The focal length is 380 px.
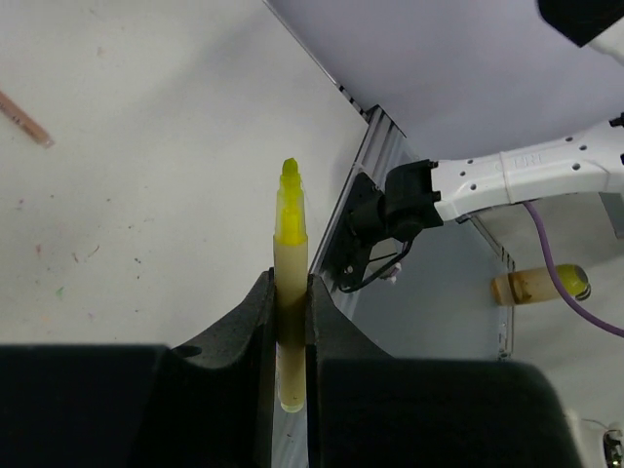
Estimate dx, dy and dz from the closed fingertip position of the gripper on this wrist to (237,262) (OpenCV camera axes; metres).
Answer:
(-0.078, 0.012, 0.287)

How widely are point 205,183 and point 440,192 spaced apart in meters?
0.276

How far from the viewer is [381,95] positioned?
0.724 m

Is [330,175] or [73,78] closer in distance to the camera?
[73,78]

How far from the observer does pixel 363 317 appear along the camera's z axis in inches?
22.77

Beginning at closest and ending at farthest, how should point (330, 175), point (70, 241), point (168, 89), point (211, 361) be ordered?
1. point (211, 361)
2. point (70, 241)
3. point (168, 89)
4. point (330, 175)

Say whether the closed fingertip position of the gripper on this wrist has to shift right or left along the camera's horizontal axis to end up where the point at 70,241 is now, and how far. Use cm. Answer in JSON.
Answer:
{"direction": "left", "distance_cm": 20.2}

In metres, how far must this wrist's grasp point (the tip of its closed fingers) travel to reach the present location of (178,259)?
0.273

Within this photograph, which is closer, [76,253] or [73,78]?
[76,253]

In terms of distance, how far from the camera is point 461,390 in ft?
0.109

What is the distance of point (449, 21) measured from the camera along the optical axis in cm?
59.4

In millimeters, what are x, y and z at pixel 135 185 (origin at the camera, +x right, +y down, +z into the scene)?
(-175, -51, 379)

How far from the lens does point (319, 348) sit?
0.079m

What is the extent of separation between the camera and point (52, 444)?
0.031m

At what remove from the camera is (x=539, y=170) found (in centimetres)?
40.8

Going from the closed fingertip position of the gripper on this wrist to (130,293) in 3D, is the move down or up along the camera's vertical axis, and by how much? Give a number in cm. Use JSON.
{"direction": "down", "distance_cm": 3.5}

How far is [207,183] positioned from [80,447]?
426 mm

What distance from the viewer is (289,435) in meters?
0.419

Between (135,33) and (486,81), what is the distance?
0.544 metres

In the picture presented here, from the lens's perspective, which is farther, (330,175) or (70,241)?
(330,175)

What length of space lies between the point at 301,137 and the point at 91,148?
0.295 metres

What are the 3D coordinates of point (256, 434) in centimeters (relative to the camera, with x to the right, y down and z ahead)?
(-1.2, 4.5, 8.6)

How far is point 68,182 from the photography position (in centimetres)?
34.0

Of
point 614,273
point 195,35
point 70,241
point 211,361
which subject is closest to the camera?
point 211,361

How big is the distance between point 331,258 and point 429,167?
0.574ft

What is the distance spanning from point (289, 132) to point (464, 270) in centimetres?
49.3

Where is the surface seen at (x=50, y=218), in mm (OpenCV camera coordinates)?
(-222, -15, 322)
